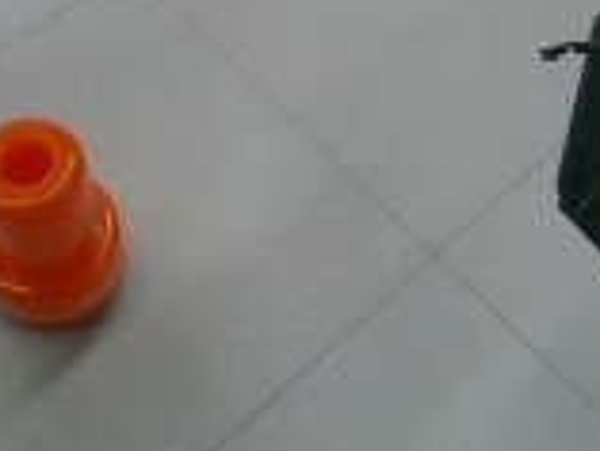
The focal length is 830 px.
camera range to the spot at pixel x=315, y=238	15.8 cm
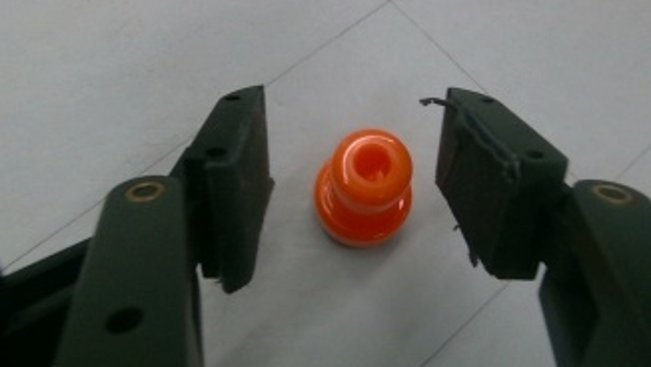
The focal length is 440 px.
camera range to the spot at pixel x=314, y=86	13.7 cm
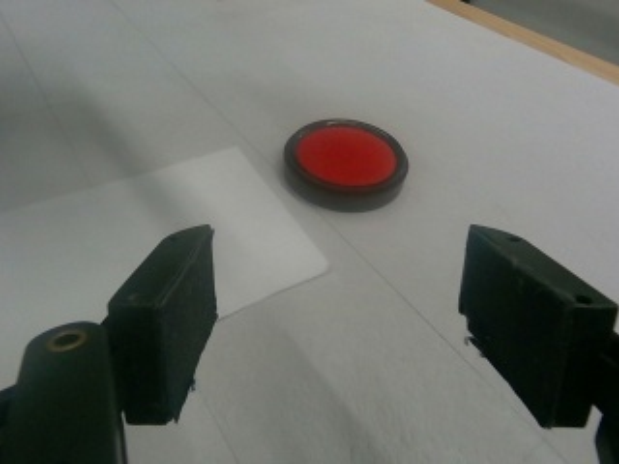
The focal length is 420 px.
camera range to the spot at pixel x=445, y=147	26.5 cm
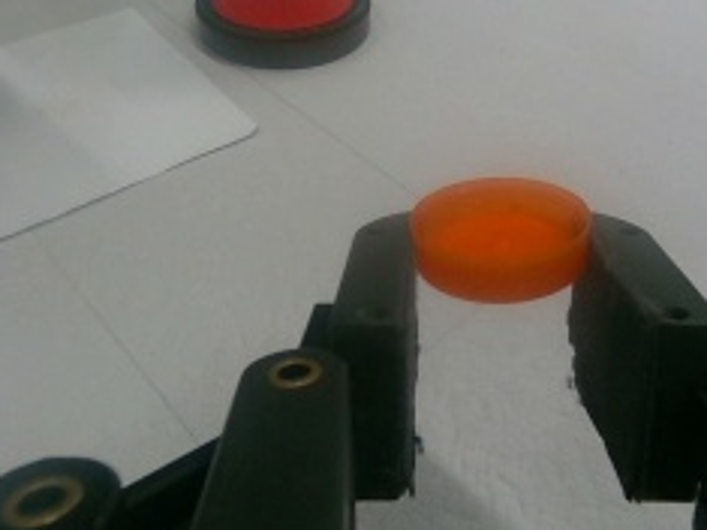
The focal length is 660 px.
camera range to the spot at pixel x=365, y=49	26.0 cm
